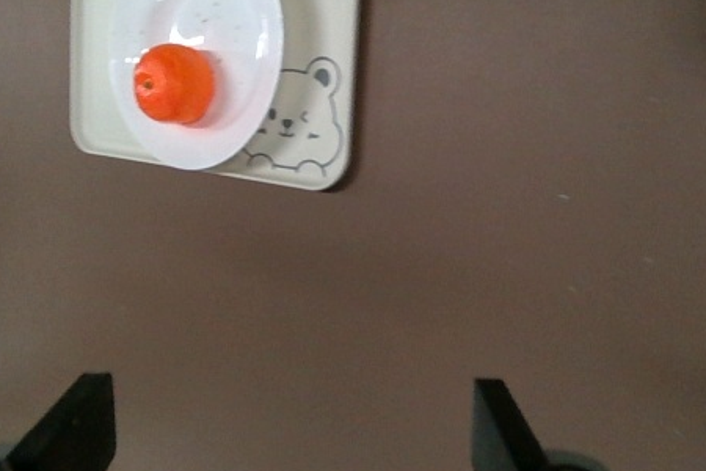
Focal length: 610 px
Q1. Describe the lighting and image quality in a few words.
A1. dim, slightly soft and grainy

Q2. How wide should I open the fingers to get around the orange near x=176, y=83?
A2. Approximately 2.9 in.

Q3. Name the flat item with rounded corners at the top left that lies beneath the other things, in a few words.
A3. cream tray with bear drawing

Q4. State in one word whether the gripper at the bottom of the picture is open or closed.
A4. open

